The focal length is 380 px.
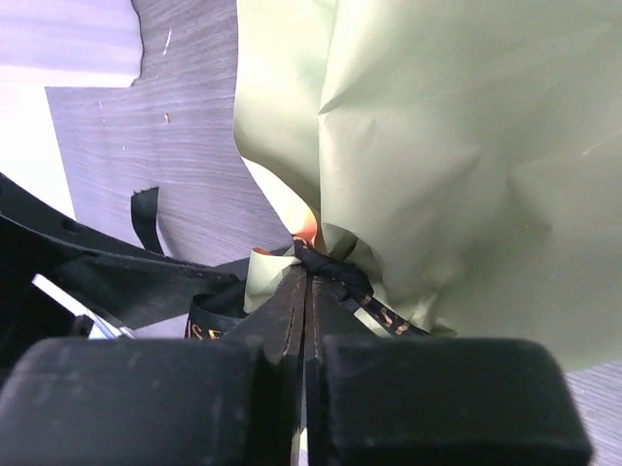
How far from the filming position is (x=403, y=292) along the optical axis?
0.482 feet

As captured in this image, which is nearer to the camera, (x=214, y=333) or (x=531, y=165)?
(x=531, y=165)

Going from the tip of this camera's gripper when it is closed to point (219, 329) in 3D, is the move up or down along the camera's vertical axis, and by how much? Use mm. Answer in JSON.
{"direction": "down", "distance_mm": 21}

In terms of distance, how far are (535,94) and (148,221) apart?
1.197ft

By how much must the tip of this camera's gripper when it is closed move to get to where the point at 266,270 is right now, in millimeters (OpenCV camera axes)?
(-15, -3, 0)

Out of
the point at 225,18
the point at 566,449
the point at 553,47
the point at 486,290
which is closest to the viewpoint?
the point at 566,449

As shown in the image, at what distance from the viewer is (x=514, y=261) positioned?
132 mm

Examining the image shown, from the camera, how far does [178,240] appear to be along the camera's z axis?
0.366 meters

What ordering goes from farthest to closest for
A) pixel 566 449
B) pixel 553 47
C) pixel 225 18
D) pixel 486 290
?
pixel 225 18 > pixel 486 290 > pixel 553 47 > pixel 566 449

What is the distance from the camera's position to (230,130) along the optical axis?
0.259m

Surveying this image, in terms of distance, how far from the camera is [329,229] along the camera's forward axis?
13.6 centimetres

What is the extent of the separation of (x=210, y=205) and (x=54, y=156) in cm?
50.9

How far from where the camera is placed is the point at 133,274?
0.176 meters

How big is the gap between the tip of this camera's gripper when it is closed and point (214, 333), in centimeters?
4.5

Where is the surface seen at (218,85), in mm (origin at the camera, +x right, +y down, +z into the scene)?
(-64, -100, 258)

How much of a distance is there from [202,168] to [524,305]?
9.57 inches

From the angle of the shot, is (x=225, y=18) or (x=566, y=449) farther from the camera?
(x=225, y=18)

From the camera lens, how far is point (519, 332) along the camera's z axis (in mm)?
137

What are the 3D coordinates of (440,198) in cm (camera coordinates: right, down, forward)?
(4.4, -1.2, 13.0)

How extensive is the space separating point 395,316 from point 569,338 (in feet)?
0.197

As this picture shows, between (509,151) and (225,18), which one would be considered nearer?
(509,151)

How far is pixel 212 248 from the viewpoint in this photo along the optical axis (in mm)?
320

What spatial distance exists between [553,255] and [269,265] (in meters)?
0.099

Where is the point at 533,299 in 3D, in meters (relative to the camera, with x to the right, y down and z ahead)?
(0.077, 0.023, 0.132)

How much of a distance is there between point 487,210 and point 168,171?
29.1cm

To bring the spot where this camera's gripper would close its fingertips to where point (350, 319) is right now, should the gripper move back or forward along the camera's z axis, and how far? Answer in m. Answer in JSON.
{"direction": "back", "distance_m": 0.057}

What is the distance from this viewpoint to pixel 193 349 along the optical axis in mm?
34
